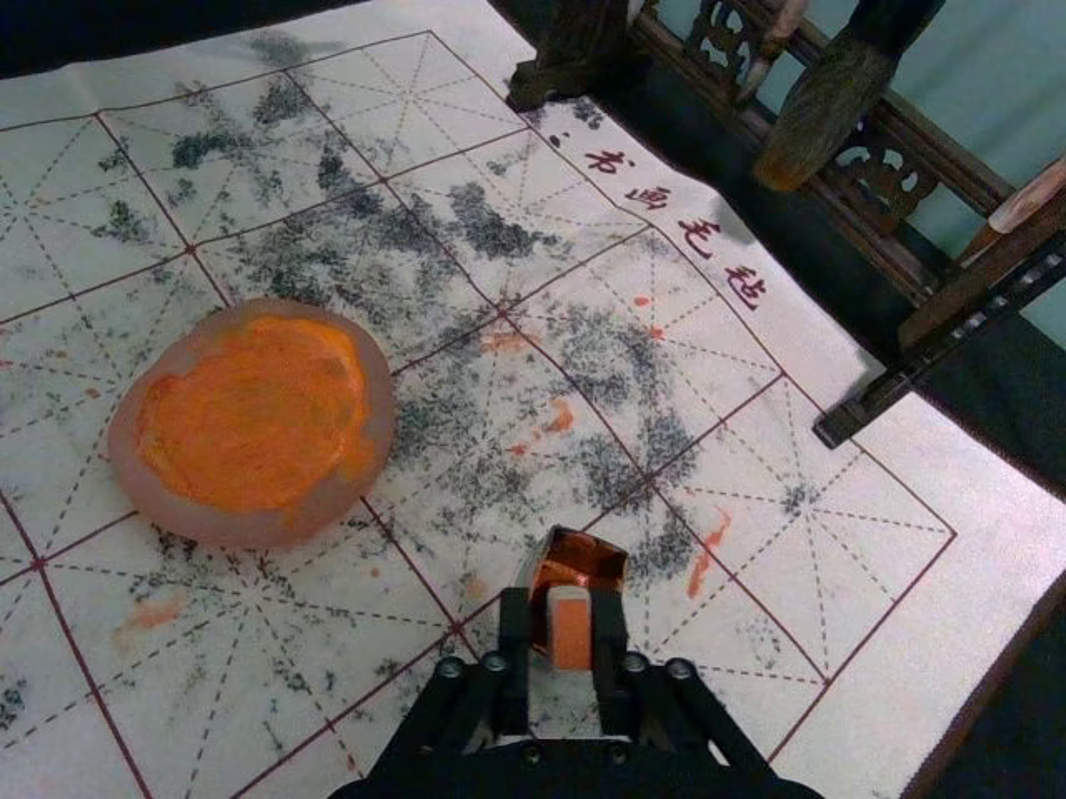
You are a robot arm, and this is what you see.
The breadth of the ink dish is about 102mm.
Of the small orange-ended block and the ink dish, the shallower in depth is the small orange-ended block.
The copper-brown holder appears at a camera distance of 206mm.
